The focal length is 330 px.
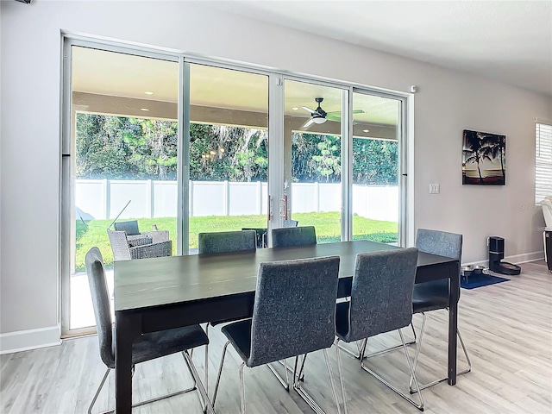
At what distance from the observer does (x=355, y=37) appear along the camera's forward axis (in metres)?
3.64

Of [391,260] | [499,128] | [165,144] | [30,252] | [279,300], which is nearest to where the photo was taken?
[279,300]

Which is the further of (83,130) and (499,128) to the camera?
(499,128)

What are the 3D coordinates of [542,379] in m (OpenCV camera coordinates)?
(1.70, 1.10, 2.12)

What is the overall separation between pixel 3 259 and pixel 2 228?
231mm

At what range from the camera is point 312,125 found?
3756mm

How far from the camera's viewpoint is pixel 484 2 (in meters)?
2.92

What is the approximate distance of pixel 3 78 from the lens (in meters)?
2.43

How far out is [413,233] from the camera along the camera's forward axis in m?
4.32

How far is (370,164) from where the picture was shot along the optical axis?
4.18 m

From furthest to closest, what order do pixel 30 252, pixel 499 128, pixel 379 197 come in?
pixel 499 128, pixel 379 197, pixel 30 252

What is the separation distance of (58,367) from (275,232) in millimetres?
1766

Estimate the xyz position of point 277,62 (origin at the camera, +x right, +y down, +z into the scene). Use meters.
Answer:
(0.01, -1.48, 3.39)

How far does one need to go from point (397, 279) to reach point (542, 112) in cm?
613

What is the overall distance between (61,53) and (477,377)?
380 cm

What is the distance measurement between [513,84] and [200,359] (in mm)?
6071

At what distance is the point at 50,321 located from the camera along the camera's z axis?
2586 mm

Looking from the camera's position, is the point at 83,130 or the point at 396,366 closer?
the point at 396,366

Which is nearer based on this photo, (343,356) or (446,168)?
(343,356)

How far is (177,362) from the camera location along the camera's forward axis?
92.4 inches

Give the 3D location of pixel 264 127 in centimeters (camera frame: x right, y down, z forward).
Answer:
(-12, -84, 350)

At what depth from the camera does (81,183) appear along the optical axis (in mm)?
2791

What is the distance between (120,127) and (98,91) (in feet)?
1.09
